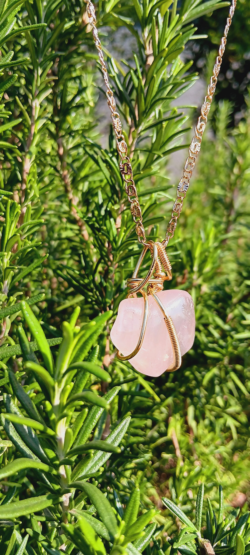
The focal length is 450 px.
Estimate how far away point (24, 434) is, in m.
0.089
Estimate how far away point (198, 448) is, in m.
0.173
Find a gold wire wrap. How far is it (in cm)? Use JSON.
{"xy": [153, 291], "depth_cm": 13.3}
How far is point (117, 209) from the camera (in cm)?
14.8
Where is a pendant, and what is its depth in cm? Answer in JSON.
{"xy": [154, 320], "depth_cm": 12.8}
